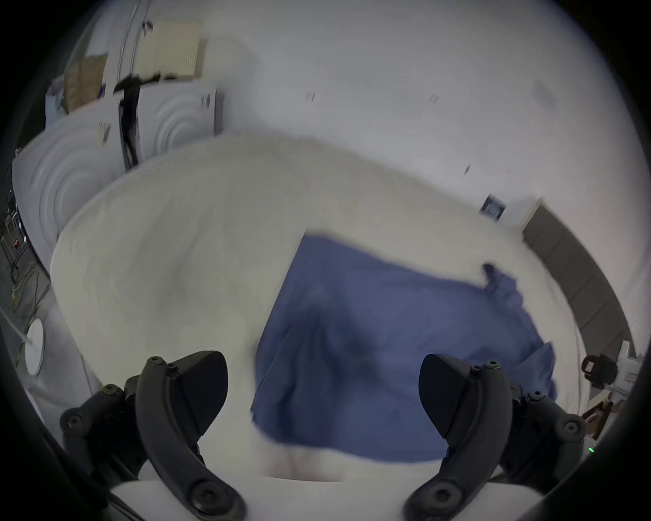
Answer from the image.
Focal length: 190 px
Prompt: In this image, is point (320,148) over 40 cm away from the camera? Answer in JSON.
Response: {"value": true}

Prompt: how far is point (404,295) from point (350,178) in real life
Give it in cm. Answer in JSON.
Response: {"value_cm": 45.3}

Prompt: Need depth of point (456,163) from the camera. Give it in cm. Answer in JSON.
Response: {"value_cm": 83.6}

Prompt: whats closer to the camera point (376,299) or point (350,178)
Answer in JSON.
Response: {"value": "point (376,299)"}

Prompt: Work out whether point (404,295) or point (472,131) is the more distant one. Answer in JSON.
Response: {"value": "point (472,131)"}

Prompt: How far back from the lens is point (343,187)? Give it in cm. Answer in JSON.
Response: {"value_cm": 52.8}

